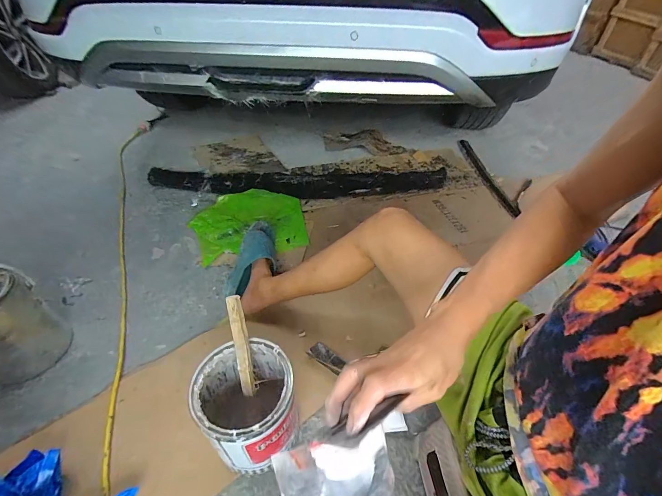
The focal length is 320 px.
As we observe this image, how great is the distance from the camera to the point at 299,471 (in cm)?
28.7

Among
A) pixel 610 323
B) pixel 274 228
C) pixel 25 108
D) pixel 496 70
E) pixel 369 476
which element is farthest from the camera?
pixel 25 108

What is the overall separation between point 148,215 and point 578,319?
129.6 centimetres

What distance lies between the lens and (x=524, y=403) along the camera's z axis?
0.321 meters

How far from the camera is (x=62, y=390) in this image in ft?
2.342

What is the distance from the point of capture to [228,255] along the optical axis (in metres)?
1.004

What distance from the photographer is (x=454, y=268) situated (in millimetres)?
525

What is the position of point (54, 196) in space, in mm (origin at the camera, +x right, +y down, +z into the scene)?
(-1035, -190, 1212)

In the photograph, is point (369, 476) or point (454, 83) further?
point (454, 83)

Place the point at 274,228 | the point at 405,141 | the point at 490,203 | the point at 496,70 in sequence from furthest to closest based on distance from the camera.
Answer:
the point at 405,141, the point at 490,203, the point at 274,228, the point at 496,70

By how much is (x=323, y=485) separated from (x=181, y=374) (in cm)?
58.0

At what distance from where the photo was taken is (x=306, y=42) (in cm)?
78.8

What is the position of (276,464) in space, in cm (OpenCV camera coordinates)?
(-5.0, 19.8, 29.0)

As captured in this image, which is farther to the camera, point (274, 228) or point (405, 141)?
point (405, 141)

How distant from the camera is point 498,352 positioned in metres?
0.439

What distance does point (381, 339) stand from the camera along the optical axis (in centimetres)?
79.0

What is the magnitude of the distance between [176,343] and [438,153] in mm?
1329

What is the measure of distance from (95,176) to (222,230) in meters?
0.672

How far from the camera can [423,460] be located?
0.556m

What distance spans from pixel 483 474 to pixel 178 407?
1.994 ft

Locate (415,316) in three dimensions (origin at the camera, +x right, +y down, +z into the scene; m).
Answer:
(0.143, 0.117, 0.537)

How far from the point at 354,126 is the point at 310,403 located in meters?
1.393

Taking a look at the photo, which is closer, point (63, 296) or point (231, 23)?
point (231, 23)
